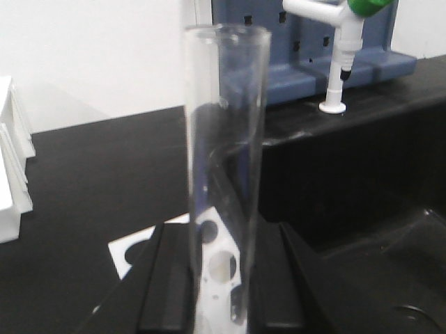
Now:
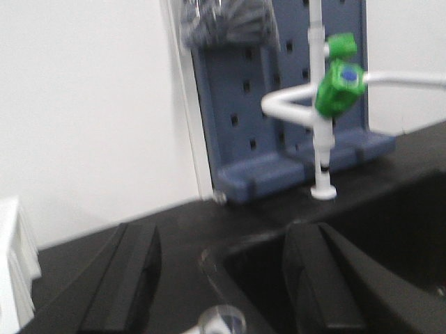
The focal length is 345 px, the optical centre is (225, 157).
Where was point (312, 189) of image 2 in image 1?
[321, 103]
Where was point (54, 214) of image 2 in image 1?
[49, 101]
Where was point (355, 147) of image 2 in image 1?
[372, 65]
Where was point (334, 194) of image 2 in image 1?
[343, 109]
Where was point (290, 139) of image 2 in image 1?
[305, 51]
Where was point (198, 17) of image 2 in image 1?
out of view
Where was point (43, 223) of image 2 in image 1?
[38, 109]
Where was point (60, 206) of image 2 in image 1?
[55, 92]
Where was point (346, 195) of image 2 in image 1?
[355, 112]
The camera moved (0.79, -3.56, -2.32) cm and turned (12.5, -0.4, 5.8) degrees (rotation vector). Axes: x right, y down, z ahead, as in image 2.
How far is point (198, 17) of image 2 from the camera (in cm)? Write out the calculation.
Same point in image 1: out of view, so can't triangulate
Depth by eye ≈ 52.7 cm
